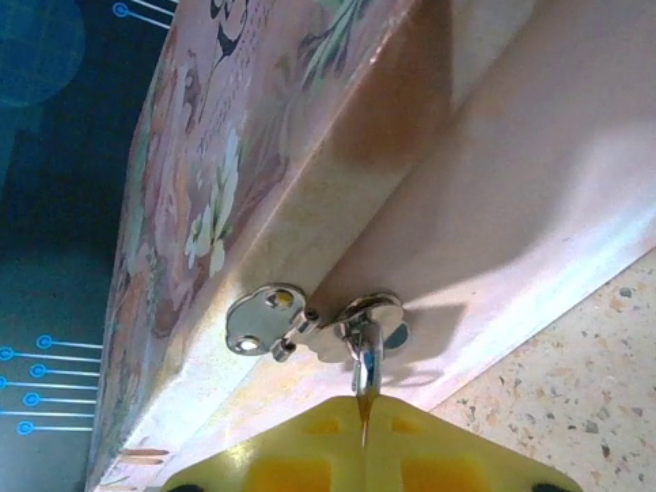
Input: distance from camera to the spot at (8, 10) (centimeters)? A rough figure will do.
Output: I'd say 63 centimeters.
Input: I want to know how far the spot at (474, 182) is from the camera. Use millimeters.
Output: Depth: 81 millimeters.
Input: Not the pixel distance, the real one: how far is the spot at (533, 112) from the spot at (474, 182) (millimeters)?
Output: About 14 millimeters apart.
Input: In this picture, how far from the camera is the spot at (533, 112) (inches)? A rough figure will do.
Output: Close to 3 inches.
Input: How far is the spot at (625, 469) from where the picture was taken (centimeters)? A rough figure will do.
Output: Looks like 11 centimeters.
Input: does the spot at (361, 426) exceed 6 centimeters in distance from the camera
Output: yes
